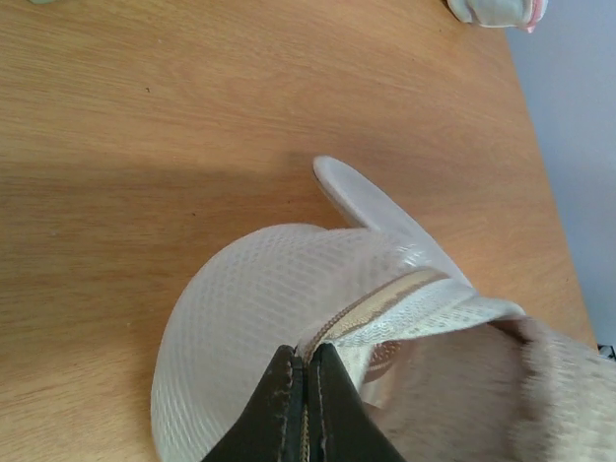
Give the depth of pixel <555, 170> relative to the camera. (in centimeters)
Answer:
That's 68.7 centimeters.
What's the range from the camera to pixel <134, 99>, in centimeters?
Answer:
Somewhere near 22.6 centimeters.
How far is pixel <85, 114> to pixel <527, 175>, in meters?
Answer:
Roughly 0.634 meters.
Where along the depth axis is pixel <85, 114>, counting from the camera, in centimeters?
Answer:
It's 20.6 centimeters away.
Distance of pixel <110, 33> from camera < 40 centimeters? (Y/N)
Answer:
Y
